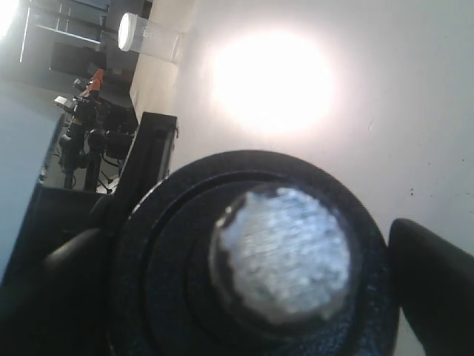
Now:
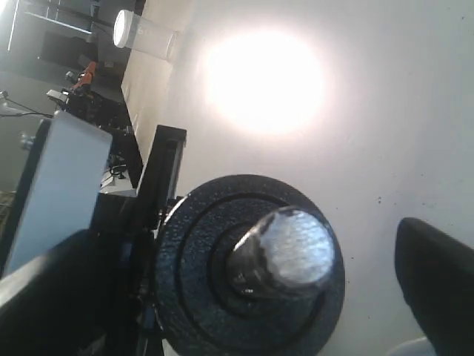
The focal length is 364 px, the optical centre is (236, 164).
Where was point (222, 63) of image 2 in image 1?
[228, 59]
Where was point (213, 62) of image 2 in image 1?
[219, 59]
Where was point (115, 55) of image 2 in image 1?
[123, 62]
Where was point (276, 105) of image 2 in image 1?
[287, 96]
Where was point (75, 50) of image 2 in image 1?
[84, 59]
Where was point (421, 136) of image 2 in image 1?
[460, 115]
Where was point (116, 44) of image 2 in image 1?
[121, 47]
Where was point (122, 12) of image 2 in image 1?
[126, 15]
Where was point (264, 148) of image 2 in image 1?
[274, 143]
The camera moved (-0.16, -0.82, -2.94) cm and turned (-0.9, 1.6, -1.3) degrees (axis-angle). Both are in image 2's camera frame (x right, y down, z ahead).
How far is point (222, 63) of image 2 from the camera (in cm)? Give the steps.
Match in image 1: (228, 59)
Lens distortion: small
Without the rotation = (228, 59) rotated by (0.9, -1.6, 1.3) degrees = (220, 52)
Shift in y = 52 − 63 = -11 px
Pixels from centre = 52 − 164 = -112 px
Depth = (focal length × move down − pixels from centre × move ahead) / shift = (364 × (-0.82) − (-112) × (-2.94)) / (-11) = (-298.48 − 329.28) / (-11) = -627.76 / (-11) = 57.1 cm
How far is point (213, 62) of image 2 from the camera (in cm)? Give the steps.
Match in image 1: (219, 59)
Lens distortion: small
Without the rotation = (219, 59) rotated by (0.9, -1.6, 1.3) degrees = (211, 52)
Shift in y = 52 − 62 = -10 px
Pixels from centre = 52 − 164 = -112 px
Depth = (focal length × move down − pixels from centre × move ahead) / shift = (364 × (-0.82) − (-112) × (-2.94)) / (-10) = (-298.48 − 329.28) / (-10) = -627.76 / (-10) = 62.8 cm
